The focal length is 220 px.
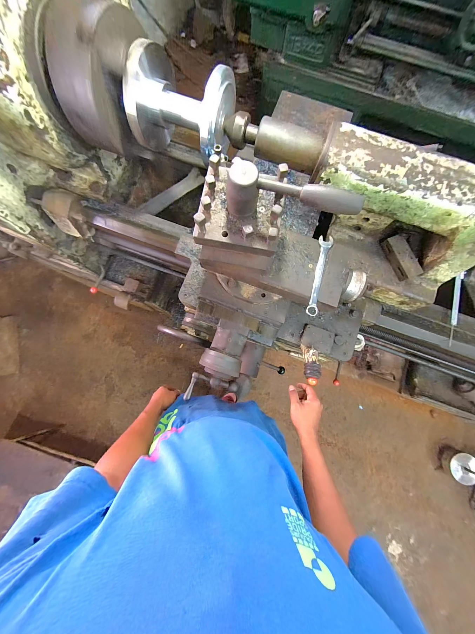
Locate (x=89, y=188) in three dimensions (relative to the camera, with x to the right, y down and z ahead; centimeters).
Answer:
(-43.4, -37.6, 64.0)

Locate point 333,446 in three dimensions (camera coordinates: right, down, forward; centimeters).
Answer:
(61.7, 83.3, 140.8)

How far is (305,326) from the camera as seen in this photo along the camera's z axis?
56.8 cm

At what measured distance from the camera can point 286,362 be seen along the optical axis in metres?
1.43

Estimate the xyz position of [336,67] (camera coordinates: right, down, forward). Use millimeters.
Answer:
(588, -1481, 1293)

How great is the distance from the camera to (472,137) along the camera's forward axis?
128.5 centimetres

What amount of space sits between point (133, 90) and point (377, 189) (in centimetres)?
49.2

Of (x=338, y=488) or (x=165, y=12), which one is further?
(x=165, y=12)

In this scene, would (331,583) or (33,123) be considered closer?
(331,583)

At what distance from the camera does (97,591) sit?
16.9 centimetres

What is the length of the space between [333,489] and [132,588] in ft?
1.35

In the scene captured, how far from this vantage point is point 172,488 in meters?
0.27

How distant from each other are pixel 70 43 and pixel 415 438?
6.970ft

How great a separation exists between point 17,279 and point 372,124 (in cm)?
263.2

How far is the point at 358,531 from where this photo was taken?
4.222 ft

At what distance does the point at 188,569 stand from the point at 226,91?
68.4 centimetres

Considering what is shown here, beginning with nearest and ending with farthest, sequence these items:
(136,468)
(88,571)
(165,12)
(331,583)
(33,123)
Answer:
1. (88,571)
2. (331,583)
3. (136,468)
4. (33,123)
5. (165,12)

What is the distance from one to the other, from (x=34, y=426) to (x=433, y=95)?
10.598 feet

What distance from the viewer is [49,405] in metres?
1.42

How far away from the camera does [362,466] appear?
135.6 cm

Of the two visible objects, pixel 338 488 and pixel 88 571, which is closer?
pixel 88 571

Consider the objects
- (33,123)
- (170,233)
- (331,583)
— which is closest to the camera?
(331,583)

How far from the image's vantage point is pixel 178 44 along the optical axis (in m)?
1.80
